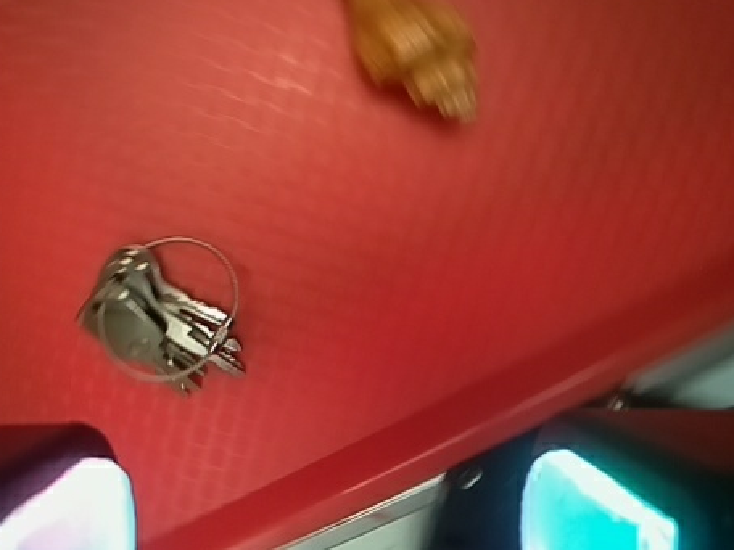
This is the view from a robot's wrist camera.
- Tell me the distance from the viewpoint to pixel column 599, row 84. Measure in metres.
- 0.191 m
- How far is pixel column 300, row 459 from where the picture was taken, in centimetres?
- 21.2 cm
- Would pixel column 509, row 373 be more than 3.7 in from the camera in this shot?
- yep
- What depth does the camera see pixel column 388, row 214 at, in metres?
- 0.194 m
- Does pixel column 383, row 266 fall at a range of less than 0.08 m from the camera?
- nope
